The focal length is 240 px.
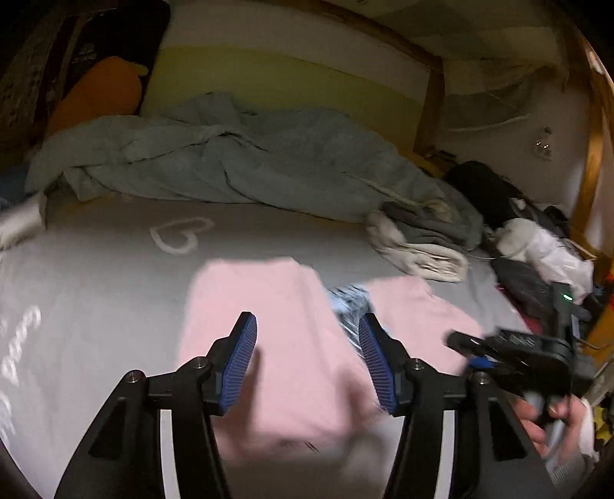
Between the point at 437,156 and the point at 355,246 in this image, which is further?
the point at 437,156

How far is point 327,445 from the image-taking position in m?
0.13

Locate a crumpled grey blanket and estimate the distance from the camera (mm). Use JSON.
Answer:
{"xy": [230, 164], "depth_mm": 525}

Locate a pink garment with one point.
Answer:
(276, 326)

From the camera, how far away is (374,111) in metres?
1.04

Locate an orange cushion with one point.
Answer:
(100,91)

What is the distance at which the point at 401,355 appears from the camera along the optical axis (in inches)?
3.05

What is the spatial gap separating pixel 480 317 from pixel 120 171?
857mm

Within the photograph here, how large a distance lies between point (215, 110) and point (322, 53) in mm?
603

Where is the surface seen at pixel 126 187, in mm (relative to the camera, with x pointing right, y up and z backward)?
(-451, 172, -449)

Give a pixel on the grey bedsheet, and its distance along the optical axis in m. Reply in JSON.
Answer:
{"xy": [114, 288], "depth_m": 0.207}

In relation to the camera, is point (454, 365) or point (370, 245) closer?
point (454, 365)

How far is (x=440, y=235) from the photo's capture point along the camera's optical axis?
15.87 inches

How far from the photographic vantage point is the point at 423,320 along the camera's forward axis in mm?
266

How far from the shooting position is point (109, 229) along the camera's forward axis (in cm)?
31.5

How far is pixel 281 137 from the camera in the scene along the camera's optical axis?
29.71 inches

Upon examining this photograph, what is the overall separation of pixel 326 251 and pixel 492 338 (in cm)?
29.5

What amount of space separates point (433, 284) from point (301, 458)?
36.1 centimetres

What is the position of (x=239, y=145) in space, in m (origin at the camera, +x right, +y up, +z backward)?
(-0.177, 0.297, -0.567)

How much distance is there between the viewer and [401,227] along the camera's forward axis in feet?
1.41

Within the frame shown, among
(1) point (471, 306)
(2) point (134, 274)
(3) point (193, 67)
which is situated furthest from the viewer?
(3) point (193, 67)
